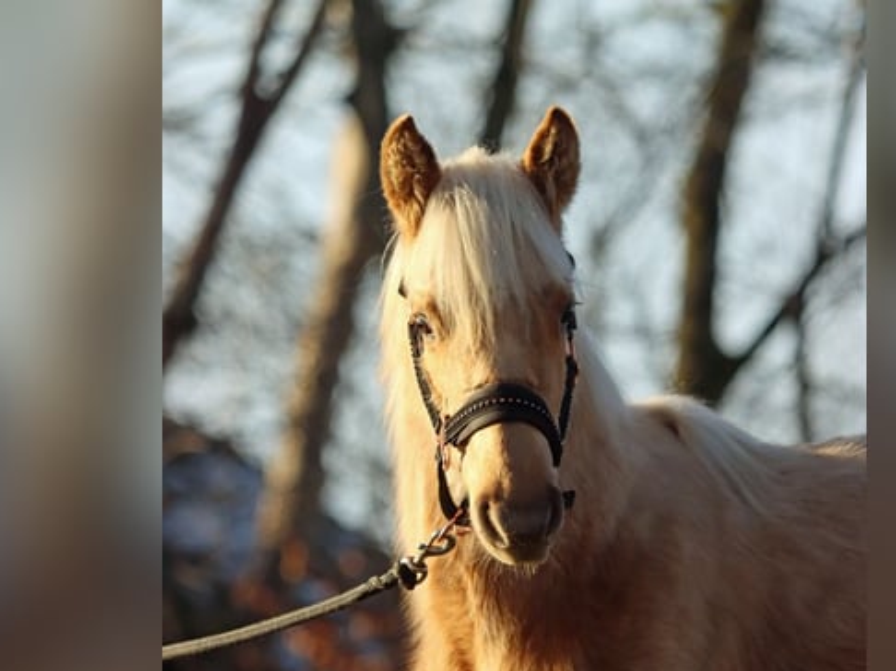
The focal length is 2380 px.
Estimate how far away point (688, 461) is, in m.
3.19
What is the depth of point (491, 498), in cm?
267.6
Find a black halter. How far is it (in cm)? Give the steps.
Position in the image: (491, 408)
Edge pixels: (426, 413), (572, 400)
Size in the image = √((572 - 426)² + (413 - 400)²) = 147 px
Real size ≈ 16.8 cm
Depth = focal length × real size / size in the image = 2380 × 16.8 / 147 = 272.0 cm
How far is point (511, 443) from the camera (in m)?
2.69
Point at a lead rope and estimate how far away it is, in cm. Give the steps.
Position in the image: (343, 600)
Edge pixels: (163, 659), (454, 544)
Size in the image = √((454 - 163)² + (659 - 544)²) = 313 px
Real size ≈ 37.1 cm
Depth = focal length × real size / size in the image = 2380 × 37.1 / 313 = 282.1 cm
